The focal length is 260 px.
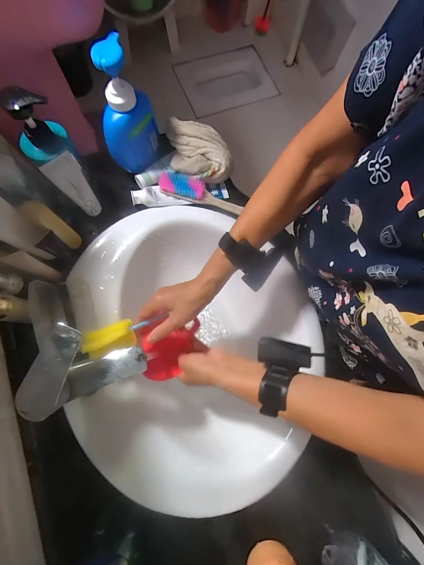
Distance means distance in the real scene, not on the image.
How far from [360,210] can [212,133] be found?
1.233ft

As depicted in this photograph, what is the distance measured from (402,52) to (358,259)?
162 millimetres

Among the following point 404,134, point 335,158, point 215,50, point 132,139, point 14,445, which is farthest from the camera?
point 215,50

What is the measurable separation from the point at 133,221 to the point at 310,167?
35.6cm

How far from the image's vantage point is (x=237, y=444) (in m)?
0.465

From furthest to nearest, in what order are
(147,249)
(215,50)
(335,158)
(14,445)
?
1. (215,50)
2. (147,249)
3. (14,445)
4. (335,158)

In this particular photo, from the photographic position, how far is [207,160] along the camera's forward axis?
1.697 feet

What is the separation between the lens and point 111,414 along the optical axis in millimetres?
427

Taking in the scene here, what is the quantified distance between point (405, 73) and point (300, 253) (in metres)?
0.226

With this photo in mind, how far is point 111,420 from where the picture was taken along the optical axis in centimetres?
42.6

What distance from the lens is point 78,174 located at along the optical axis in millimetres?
428

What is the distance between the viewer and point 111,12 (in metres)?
1.604

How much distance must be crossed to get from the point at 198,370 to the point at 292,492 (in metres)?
0.406

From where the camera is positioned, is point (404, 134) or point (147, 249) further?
point (147, 249)

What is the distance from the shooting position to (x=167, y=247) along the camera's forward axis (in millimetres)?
564

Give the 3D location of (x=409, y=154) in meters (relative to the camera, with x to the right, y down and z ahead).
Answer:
(0.141, -0.091, 0.186)

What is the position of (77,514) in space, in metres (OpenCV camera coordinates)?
(-0.195, 0.337, 0.380)

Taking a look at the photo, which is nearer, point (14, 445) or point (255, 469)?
point (14, 445)

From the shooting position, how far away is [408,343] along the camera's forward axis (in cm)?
21.6

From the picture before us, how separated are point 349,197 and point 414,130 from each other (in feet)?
0.236

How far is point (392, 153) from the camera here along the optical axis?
0.637 feet

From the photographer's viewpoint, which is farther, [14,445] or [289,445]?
[289,445]

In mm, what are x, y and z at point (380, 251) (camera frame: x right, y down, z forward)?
(151, -28, 233)
